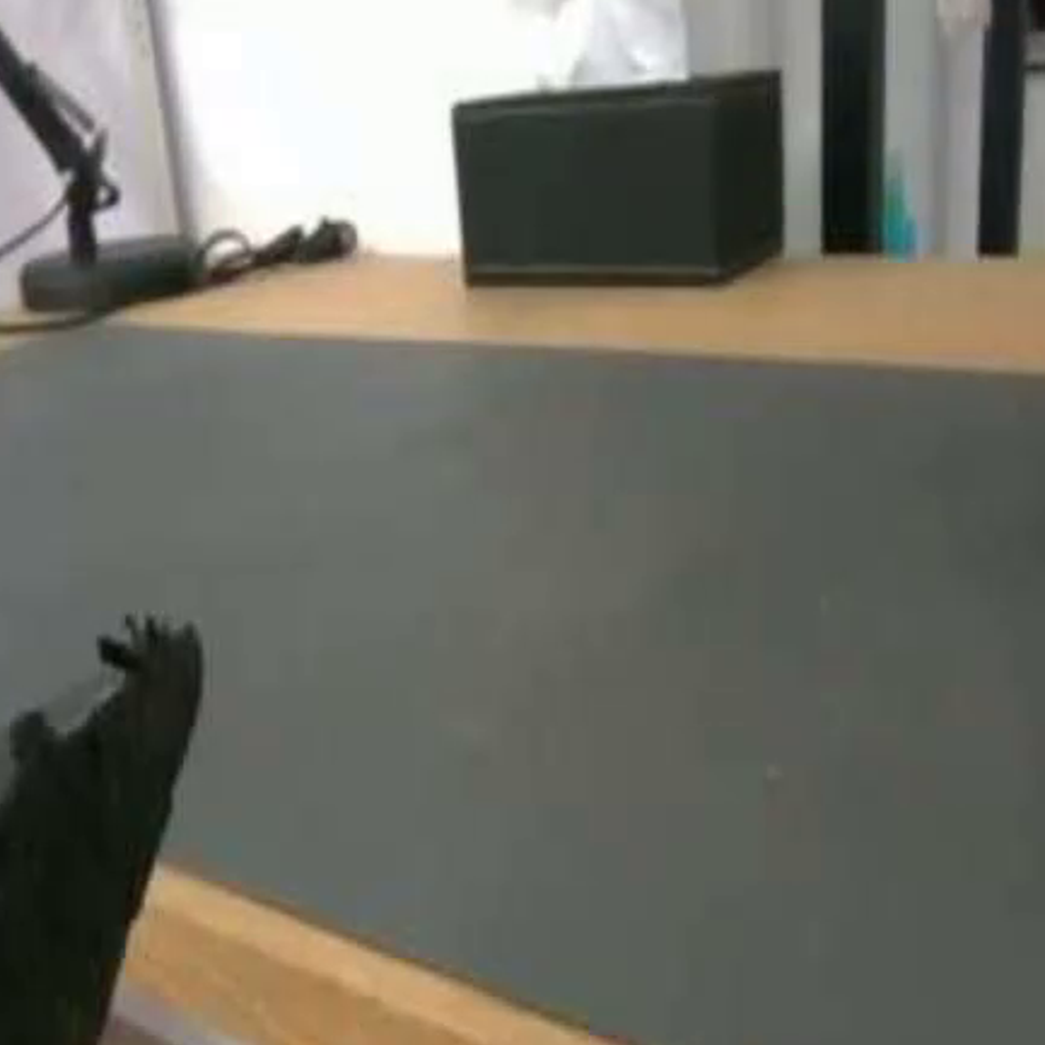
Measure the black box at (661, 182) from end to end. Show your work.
Actual size ≈ 22.6 cm
Endpoints: (458, 199), (781, 172)
Size in pixels = √((781 − 458)² + (199 − 172)²) = 324 px
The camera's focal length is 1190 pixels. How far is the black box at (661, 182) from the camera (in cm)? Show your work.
Depth = focal length × actual size / size in pixels = 1190 × 22.6 / 324 = 83.0 cm
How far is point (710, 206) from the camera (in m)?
0.756
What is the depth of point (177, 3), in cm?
110.3
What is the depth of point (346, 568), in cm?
43.9
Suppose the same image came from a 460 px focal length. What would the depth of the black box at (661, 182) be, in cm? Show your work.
Depth = focal length × actual size / size in pixels = 460 × 22.6 / 324 = 32.1 cm
